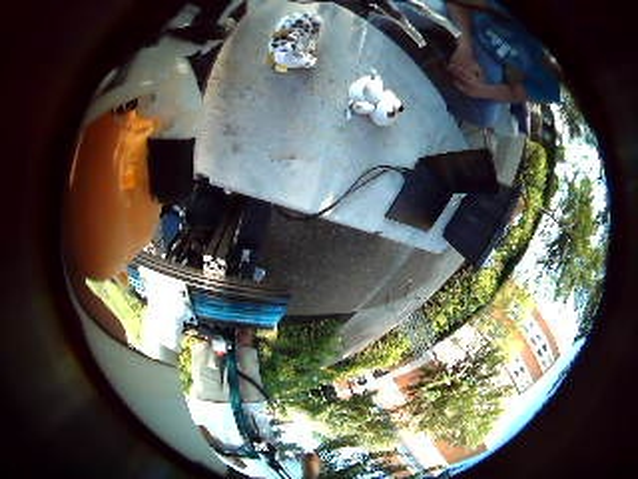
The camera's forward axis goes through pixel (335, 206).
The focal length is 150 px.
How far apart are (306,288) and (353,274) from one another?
515mm

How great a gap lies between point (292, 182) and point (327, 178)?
9.8 cm

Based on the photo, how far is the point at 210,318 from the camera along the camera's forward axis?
0.27m

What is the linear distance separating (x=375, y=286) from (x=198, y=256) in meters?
1.92

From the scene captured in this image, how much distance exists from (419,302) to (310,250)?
3540mm

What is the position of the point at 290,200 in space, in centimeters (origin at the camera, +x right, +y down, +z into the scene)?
(-11.9, -5.5, 40.6)

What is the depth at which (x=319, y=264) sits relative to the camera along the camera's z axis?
1.30m

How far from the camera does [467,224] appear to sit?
0.62 metres

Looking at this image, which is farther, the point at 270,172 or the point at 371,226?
the point at 371,226

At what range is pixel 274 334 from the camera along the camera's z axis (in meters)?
1.50

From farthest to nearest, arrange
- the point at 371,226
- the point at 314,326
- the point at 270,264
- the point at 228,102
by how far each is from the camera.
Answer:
the point at 314,326 → the point at 270,264 → the point at 371,226 → the point at 228,102

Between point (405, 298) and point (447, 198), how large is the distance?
2.65 metres

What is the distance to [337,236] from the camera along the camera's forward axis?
1.20 m

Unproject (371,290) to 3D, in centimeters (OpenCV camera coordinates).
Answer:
(51.8, 92.8, 185.8)

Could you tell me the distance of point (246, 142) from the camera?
290mm

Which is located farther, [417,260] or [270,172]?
[417,260]

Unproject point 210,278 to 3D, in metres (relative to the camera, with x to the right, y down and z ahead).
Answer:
(-0.261, 0.123, 0.249)

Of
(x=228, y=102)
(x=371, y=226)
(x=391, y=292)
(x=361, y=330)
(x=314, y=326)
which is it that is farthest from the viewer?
(x=361, y=330)

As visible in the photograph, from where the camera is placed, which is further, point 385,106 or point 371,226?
point 371,226

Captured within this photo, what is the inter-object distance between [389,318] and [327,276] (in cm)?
266.3

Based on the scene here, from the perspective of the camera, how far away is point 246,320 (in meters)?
0.31

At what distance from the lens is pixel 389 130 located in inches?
14.82

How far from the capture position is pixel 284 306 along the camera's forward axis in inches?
12.57
